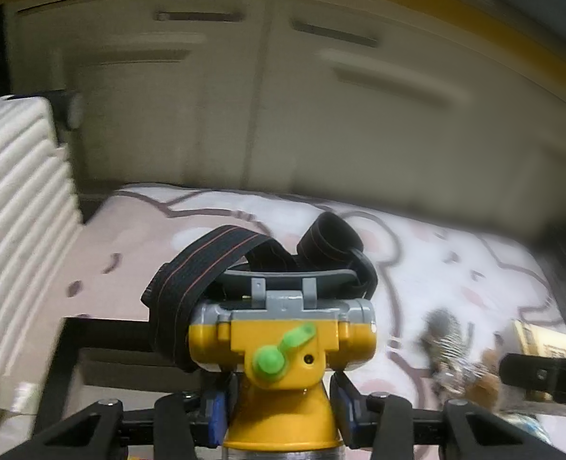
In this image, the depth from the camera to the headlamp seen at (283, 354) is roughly 10.0 cm.
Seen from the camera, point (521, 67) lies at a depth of 35.3 cm.
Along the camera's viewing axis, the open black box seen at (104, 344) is 26.9 cm out.
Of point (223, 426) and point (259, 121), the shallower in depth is point (223, 426).
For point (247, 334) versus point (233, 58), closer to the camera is point (247, 334).
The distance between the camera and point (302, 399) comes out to 10.0 cm.
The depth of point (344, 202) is 52.8 cm.
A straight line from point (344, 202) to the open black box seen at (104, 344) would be 38.4 cm long.
